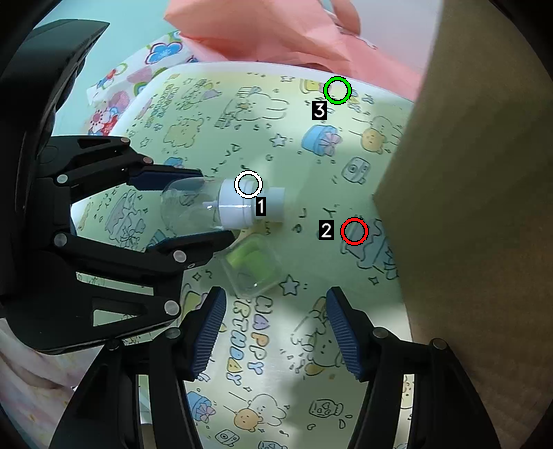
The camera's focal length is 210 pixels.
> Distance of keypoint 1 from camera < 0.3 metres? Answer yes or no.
yes
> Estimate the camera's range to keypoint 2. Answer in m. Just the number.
0.141
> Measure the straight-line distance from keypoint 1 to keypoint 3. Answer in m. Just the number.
0.146
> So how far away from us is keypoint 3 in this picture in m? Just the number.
0.171
